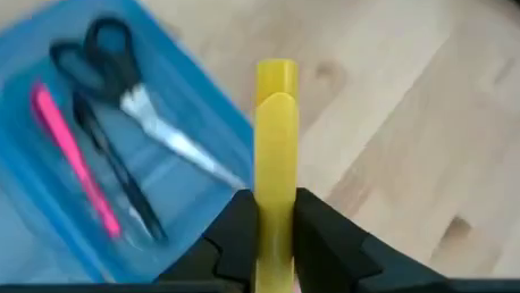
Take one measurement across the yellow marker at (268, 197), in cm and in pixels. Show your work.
Actual size ≈ 1.0 cm
Edges: (254, 197), (294, 198)
Size in pixels = sqrt((294 - 254)^2 + (198 - 197)^2) = 40 px
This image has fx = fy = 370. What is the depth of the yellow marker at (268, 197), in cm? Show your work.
Distance = focal length * actual size / size in pixels = 370 * 1.0 / 40 = 9.2 cm
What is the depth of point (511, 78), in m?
0.370
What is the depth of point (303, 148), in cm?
31.1
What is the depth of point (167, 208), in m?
0.278
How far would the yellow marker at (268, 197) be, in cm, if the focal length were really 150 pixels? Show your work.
Distance = focal length * actual size / size in pixels = 150 * 1.0 / 40 = 3.8 cm
